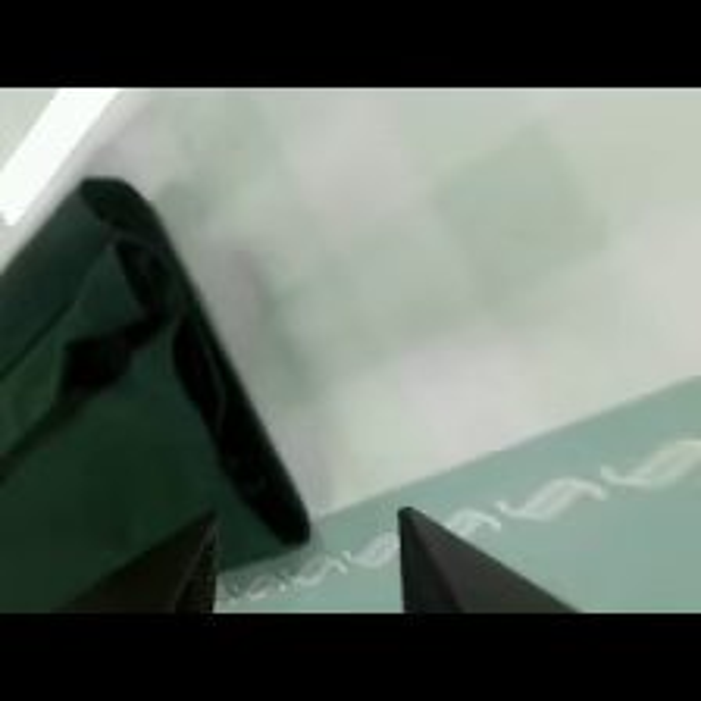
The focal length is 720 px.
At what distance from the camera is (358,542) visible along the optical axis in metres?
0.28

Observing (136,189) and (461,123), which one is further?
(136,189)

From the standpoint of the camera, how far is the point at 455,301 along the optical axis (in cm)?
23.5

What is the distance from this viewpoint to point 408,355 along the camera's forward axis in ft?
0.82

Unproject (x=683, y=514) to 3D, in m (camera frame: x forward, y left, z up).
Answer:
(0.207, -0.109, -0.036)

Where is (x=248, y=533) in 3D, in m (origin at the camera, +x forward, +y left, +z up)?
(0.310, 0.024, -0.062)

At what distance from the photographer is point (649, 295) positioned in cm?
20.0

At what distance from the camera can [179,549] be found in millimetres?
162

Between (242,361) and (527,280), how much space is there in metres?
0.12

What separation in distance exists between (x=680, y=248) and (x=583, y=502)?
8.1cm

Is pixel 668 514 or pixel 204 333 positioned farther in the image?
pixel 204 333

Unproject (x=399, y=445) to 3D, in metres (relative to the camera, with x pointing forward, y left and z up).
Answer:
(0.261, -0.034, -0.021)

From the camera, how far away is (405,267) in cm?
24.3

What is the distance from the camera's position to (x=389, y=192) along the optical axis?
240mm

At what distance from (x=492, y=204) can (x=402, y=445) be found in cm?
9.0

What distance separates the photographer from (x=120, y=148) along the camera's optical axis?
1.010 feet

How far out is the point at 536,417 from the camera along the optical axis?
0.23 metres

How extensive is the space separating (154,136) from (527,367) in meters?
0.18

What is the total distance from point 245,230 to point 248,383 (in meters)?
0.06

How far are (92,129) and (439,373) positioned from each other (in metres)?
0.19
